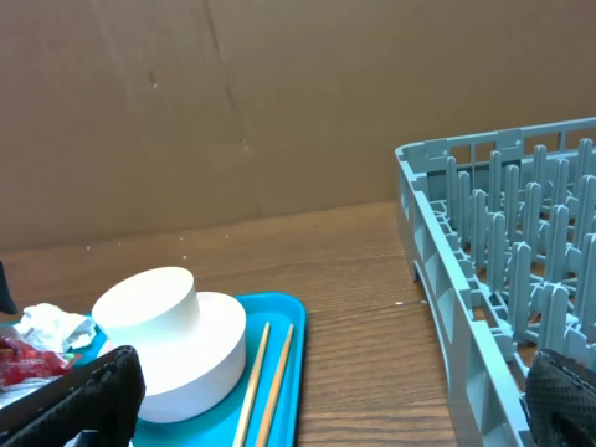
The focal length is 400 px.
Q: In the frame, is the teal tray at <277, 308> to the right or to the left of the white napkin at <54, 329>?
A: Right
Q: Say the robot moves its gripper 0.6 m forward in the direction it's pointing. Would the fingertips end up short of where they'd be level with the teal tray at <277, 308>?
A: No
